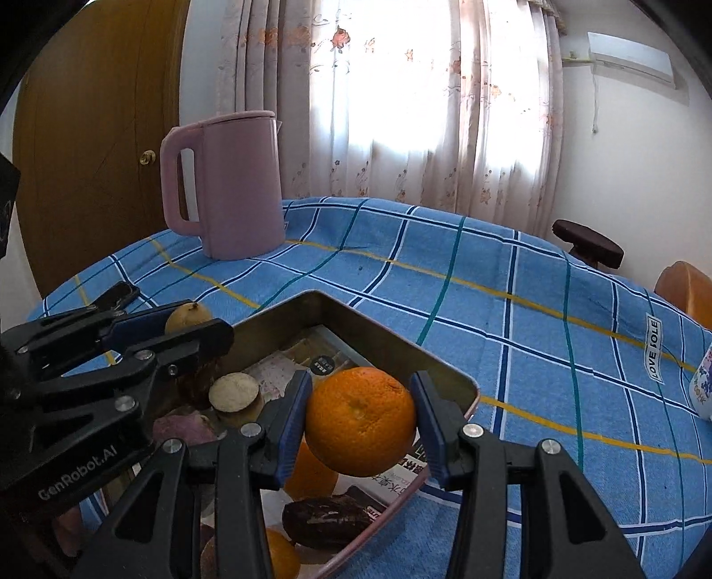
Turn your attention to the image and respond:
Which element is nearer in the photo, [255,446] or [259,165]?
[255,446]

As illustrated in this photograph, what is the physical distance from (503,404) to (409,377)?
7.6 centimetres

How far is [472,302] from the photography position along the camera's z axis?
280 mm

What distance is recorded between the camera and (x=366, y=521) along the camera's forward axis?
0.276 ft

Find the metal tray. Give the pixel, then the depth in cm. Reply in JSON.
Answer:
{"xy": [392, 352], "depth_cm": 17.8}

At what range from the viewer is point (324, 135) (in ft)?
2.866

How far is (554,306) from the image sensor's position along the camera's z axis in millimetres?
262

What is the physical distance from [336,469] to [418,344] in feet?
0.503

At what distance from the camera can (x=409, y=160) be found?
110.2 centimetres

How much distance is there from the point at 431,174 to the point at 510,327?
47.25 inches

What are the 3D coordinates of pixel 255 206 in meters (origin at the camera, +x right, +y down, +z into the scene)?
(-0.146, -0.140, 0.347)

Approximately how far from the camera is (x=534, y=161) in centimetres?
146.6

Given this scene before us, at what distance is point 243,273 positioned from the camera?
326 mm

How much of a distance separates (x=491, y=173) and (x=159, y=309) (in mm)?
1735

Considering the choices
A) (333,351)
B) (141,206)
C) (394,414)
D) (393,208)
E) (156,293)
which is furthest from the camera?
(141,206)

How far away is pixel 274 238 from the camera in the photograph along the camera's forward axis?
0.392 m

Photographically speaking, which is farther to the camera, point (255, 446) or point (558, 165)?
point (558, 165)

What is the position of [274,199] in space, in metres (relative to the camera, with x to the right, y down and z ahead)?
(-0.124, -0.158, 0.369)
